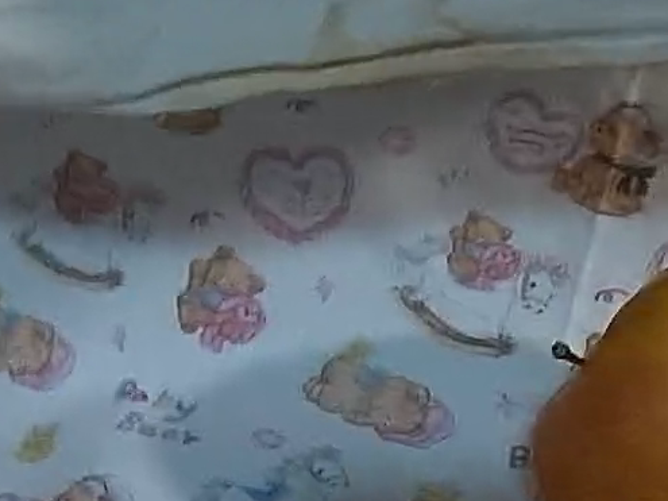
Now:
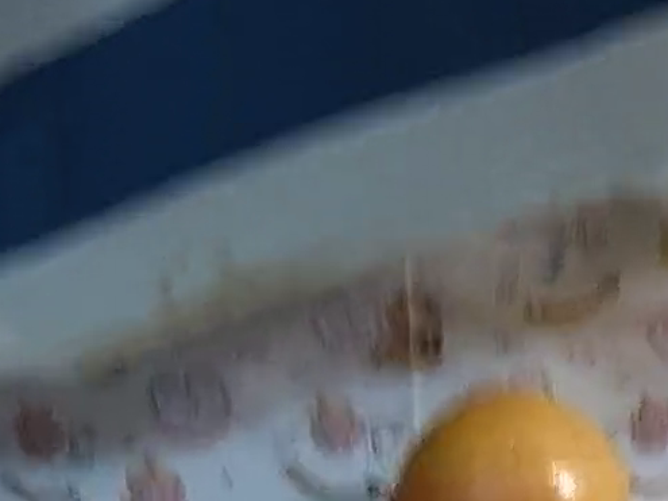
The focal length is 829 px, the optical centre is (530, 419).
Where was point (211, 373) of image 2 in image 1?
[336, 153]
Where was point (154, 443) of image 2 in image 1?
[235, 228]
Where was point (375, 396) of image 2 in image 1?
[544, 227]
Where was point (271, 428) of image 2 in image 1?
[397, 239]
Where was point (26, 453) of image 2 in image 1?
[61, 212]
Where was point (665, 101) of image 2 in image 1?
out of view
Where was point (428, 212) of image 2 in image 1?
out of view
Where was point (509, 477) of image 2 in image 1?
out of view
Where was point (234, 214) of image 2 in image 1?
out of view
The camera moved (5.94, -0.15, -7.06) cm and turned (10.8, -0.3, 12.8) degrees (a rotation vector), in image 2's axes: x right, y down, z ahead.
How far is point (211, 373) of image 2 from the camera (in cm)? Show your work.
Match in image 1: (336, 153)
Lens distortion: too large to triangulate
Estimated depth: about 31.5 cm
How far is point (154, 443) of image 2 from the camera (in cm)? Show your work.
Match in image 1: (235, 228)
Lens distortion: too large to triangulate
Estimated depth: about 32.0 cm
